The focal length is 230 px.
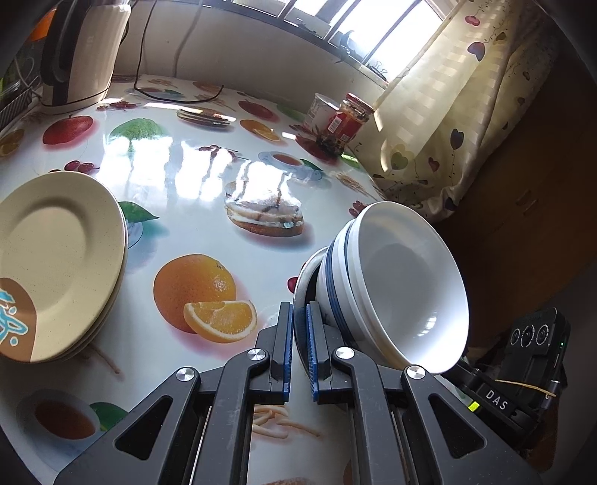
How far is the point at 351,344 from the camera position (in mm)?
98

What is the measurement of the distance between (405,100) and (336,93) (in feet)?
0.659

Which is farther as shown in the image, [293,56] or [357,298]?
[293,56]

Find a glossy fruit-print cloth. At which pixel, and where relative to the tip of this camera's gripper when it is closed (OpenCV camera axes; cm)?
(194, 194), offset (-10.1, -9.0, 7.5)

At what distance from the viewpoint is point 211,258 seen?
0.178 metres

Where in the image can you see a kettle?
(82, 52)

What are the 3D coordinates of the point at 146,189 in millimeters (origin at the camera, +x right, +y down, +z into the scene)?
(-143, -57, 178)

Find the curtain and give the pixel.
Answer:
(466, 111)

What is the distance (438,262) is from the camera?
15.3 cm

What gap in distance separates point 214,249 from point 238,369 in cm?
13.2

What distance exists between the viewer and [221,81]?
1.432 feet

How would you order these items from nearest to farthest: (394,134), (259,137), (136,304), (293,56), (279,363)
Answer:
(279,363) → (136,304) → (259,137) → (293,56) → (394,134)

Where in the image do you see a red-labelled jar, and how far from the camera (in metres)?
[346, 123], 0.387 metres

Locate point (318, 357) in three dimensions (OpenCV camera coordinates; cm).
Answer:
(0.8, 3.8, 7.6)

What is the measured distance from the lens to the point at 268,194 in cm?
26.2

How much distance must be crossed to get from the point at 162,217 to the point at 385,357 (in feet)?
0.633

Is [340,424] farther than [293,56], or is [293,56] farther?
[293,56]

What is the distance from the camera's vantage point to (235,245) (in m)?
0.198

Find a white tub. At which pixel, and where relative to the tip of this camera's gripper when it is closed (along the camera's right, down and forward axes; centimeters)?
(320, 111), offset (5.2, -33.8, 30.5)

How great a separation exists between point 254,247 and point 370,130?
54.2 centimetres

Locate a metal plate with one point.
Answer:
(303, 276)

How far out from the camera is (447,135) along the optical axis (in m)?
0.515

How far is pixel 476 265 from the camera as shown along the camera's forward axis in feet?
2.416
